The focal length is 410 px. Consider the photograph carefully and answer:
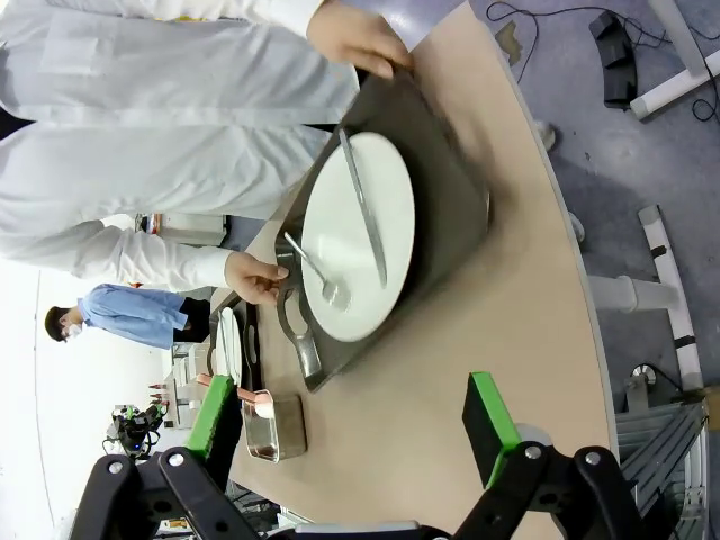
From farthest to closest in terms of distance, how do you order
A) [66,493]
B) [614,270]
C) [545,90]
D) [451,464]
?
[66,493] → [545,90] → [614,270] → [451,464]

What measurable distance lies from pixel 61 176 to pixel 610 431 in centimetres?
70.1

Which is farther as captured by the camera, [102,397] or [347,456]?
[102,397]

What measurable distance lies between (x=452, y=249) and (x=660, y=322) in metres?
0.880

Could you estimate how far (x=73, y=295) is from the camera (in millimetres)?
3845

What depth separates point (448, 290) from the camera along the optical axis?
39.3 cm

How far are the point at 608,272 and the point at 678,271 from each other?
22.5 centimetres

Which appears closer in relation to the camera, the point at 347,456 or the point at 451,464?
the point at 451,464

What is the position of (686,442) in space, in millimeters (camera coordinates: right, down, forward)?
(588, 301, 525)

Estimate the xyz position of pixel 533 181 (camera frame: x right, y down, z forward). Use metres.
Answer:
(0.142, -0.078, 0.312)

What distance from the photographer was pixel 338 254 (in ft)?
1.763

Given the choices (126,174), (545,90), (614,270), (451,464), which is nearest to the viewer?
(451,464)

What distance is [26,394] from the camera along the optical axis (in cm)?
319.2

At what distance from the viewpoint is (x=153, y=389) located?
4.201 meters

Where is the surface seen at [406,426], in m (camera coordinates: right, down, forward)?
(0.050, 0.167, 0.432)

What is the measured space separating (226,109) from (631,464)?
2.548 feet

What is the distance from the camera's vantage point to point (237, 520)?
72 mm

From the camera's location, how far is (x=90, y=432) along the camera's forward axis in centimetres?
358.6

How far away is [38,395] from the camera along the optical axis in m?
3.301

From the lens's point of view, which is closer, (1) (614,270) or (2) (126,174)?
(2) (126,174)

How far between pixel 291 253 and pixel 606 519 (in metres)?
0.636

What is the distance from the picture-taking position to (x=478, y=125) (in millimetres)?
362

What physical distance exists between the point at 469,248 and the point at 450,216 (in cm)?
4.0
